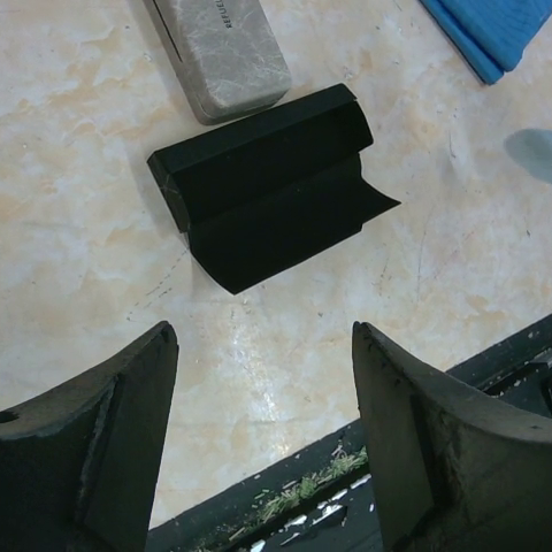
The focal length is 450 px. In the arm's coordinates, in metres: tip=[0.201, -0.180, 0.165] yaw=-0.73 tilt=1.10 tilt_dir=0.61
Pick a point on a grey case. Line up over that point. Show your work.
Grey case: pixel (222, 46)
Spot straight below the gripper: (169, 345)
Gap right in the image ~ 0.018 m
Gap up in the image ~ 0.190 m
Image right, in the arm's axes = (cos(yaw), sin(yaw)) = (cos(-0.73), sin(-0.73)) = (0.745, -0.667)
Image up, in the arm's axes = (-sin(yaw), cos(yaw)) = (0.667, 0.745)
Move = gap right * image right + gap up * image up = 0.018 * (0.745, -0.667) + 0.190 * (0.667, 0.745) = (0.140, 0.130) m
Target = tip + move = (0.201, -0.180) + (0.140, 0.130) = (0.341, -0.050) m
Length of the move = sqrt(0.140**2 + 0.130**2) = 0.191 m
Lined up already (within 0.02 m)? 0.191 >= 0.02, so no
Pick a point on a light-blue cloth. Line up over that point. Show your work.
Light-blue cloth: pixel (492, 31)
Spot straight below the gripper: (169, 345)
Gap right in the image ~ 0.286 m
Gap up in the image ~ 0.294 m
Image right, in the arm's axes = (cos(yaw), sin(yaw)) = (cos(-0.73), sin(-0.73)) = (0.745, -0.667)
Image up, in the arm's axes = (-sin(yaw), cos(yaw)) = (0.667, 0.745)
Move = gap right * image right + gap up * image up = 0.286 * (0.745, -0.667) + 0.294 * (0.667, 0.745) = (0.409, 0.028) m
Target = tip + move = (0.201, -0.180) + (0.409, 0.028) = (0.610, -0.152) m
Length of the move = sqrt(0.409**2 + 0.028**2) = 0.410 m
Lined up already (within 0.02 m)? 0.410 >= 0.02, so no
